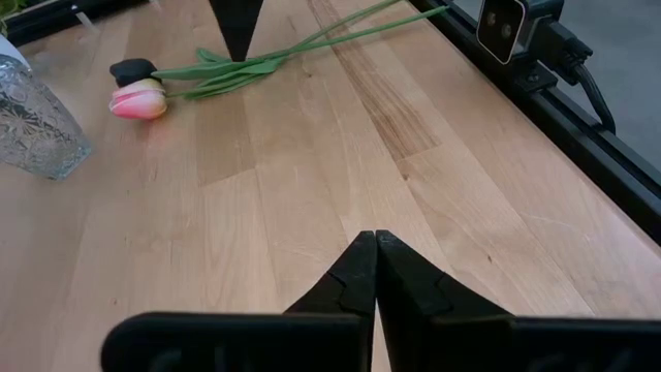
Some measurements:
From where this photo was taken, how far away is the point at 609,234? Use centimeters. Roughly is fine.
About 17 centimeters.
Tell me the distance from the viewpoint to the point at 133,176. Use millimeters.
277 millimeters, roughly.
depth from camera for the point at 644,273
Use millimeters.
Its depth is about 155 millimeters.
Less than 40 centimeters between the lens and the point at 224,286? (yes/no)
Yes
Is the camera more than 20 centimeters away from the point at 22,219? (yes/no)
Yes
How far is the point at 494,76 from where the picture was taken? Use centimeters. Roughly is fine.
I'd say 25 centimeters.
